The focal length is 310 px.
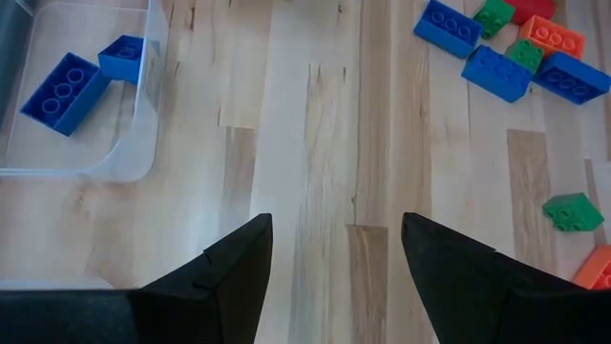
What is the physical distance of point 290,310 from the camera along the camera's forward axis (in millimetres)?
269

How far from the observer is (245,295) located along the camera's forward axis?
0.076m

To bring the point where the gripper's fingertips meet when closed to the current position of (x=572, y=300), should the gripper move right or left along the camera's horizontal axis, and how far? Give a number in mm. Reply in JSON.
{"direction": "right", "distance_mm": 29}

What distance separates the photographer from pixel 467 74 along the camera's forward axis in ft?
1.087

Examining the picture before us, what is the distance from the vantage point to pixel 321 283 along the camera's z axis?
276 millimetres

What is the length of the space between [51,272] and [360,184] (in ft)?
0.908

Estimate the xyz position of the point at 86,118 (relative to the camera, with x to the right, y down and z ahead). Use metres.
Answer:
(-0.204, -0.052, 0.281)

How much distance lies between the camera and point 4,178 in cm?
26.3

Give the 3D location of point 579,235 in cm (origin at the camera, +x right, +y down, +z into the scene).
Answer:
(27.8, 6.2, 31.3)

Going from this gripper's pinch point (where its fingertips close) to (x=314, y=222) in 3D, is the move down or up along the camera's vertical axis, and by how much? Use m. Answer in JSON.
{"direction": "down", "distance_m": 0.025}

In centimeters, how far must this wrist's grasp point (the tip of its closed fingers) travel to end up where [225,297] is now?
5.4

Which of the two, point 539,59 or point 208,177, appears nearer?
point 208,177

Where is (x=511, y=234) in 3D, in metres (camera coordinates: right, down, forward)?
(0.202, 0.059, 0.305)

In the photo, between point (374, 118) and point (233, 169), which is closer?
point (233, 169)

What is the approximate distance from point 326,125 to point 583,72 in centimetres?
27.5

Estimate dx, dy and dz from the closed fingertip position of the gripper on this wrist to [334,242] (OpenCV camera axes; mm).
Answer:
(14, 43, 175)

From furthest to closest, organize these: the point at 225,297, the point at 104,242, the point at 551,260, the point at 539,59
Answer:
the point at 539,59
the point at 551,260
the point at 104,242
the point at 225,297

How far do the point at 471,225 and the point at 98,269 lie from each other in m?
0.342

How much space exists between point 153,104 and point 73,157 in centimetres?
8.6

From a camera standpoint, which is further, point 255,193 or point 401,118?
point 401,118

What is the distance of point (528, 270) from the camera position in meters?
0.064

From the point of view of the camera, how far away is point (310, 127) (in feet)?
1.001

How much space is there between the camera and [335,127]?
0.308 metres

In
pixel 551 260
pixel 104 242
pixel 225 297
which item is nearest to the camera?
pixel 225 297

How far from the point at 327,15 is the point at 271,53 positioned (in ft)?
0.256

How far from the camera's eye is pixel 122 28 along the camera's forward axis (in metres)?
0.302

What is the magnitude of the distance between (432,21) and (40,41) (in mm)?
388
